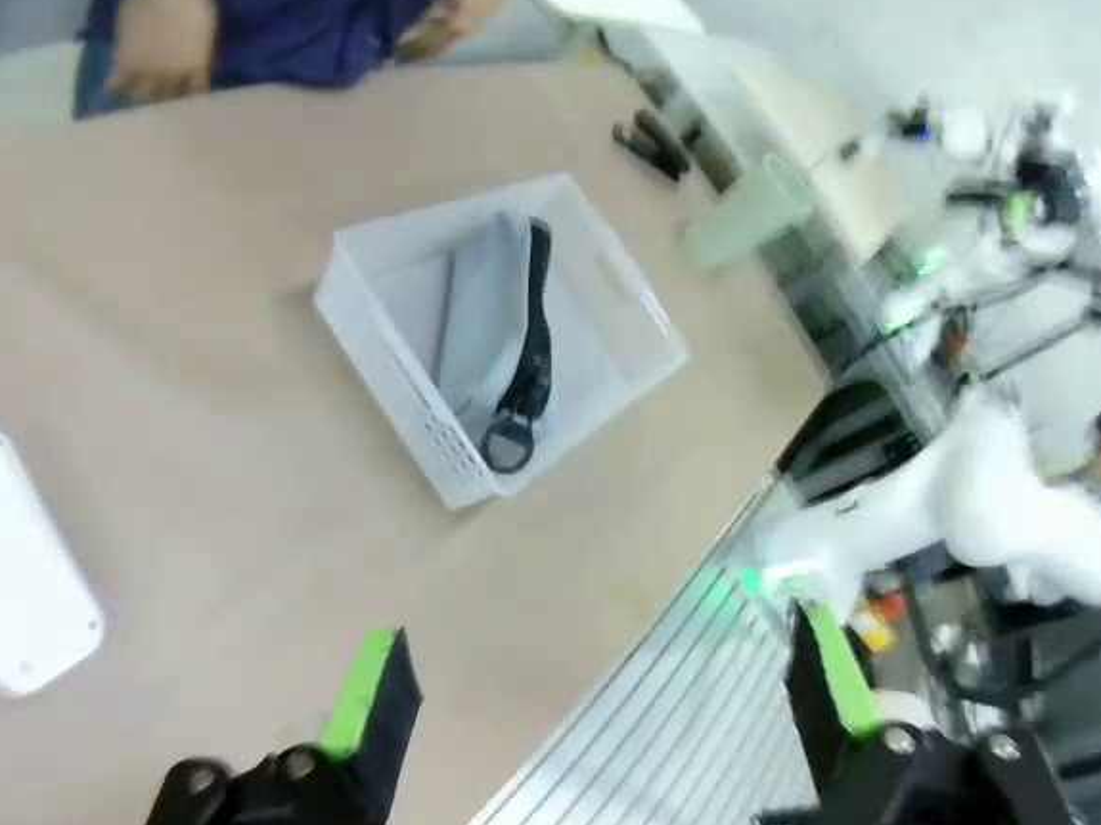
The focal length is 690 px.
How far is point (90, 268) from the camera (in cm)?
39.2
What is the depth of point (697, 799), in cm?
74.7
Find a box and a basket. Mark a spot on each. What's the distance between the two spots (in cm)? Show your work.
Box: at (2, 565), depth ≈ 26.7 cm
Basket: at (385, 366), depth ≈ 48.7 cm
Gap across the image ≈ 19.6 cm
Depth gap = 48.7 − 26.7 = 22.0 cm
Distance = √(gap across the image² + depth gap²) = √(19.6² + 22.0²) = 29.5 cm
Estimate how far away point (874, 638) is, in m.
1.019
